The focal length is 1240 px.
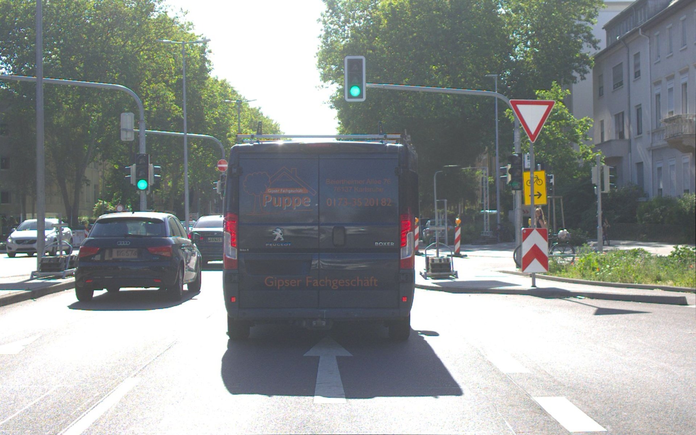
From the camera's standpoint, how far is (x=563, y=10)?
78785 millimetres

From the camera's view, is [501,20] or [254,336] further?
[501,20]

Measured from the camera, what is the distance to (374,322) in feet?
41.2

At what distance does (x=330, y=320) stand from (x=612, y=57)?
6983cm

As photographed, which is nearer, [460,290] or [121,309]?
[121,309]

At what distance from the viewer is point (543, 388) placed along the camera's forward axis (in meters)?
10.5

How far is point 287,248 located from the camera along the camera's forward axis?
12.6 meters

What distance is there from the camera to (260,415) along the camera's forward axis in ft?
29.6

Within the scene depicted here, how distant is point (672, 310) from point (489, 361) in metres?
5.68

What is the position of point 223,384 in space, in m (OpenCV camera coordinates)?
(-1.03, 1.44, 10.47)

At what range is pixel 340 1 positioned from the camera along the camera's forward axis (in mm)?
78616

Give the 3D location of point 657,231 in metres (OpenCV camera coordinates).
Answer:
(15.41, 0.93, 61.41)

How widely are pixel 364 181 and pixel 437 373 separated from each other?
234 cm

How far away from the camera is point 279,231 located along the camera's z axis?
41.4 ft

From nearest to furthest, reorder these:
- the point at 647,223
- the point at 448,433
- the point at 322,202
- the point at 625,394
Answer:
1. the point at 448,433
2. the point at 625,394
3. the point at 322,202
4. the point at 647,223

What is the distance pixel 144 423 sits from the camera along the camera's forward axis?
28.4 feet

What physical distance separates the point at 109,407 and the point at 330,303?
3741 mm

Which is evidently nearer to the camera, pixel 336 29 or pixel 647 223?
pixel 647 223

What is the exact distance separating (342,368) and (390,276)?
1.36 meters

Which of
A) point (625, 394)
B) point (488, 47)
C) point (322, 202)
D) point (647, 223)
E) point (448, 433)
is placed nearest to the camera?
point (448, 433)

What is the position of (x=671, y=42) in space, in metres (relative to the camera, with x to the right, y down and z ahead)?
(17.00, -8.81, 64.71)

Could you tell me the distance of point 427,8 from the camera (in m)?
79.0

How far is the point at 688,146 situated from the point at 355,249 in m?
49.2
